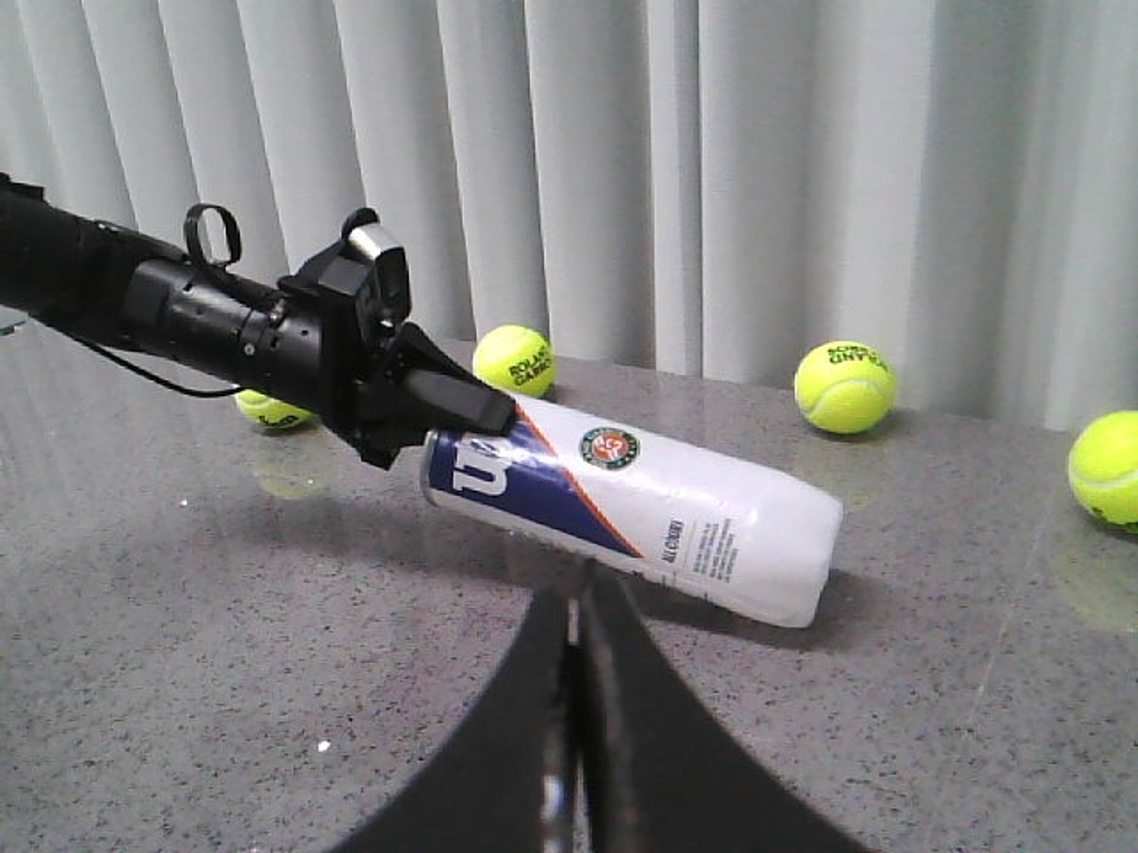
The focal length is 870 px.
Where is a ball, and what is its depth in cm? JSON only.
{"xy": [843, 381], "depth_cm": 59.9}
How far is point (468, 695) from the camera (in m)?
0.41
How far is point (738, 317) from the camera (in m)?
0.72
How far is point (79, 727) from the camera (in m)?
0.41
